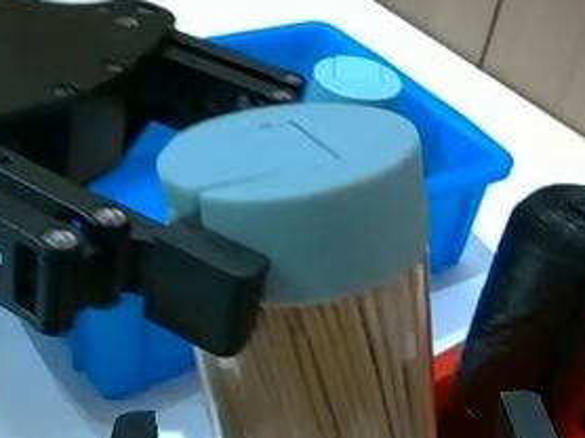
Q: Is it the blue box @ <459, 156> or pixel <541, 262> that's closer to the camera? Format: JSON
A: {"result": "pixel <541, 262>"}
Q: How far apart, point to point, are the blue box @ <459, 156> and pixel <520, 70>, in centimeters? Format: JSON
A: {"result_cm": 22.7}
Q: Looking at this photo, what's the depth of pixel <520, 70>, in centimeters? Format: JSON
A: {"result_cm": 64.6}
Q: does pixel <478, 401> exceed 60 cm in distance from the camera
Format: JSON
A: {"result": false}
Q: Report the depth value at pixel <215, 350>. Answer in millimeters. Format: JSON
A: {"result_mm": 137}
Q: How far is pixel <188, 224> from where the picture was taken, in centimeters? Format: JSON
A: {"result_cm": 13.7}
